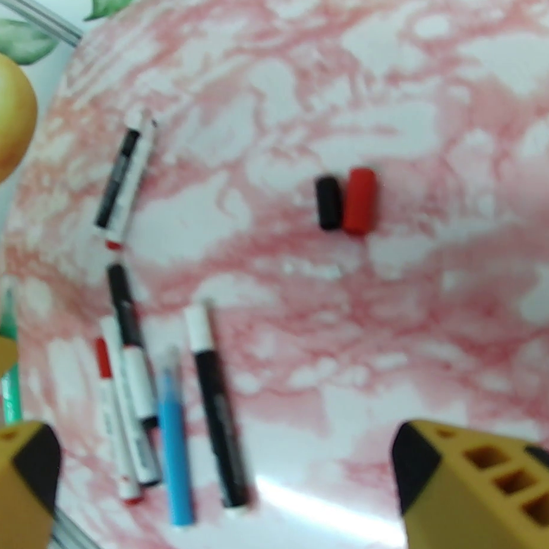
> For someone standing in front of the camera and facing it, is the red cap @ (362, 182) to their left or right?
Left.
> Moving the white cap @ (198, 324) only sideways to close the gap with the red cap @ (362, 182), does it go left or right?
Right.
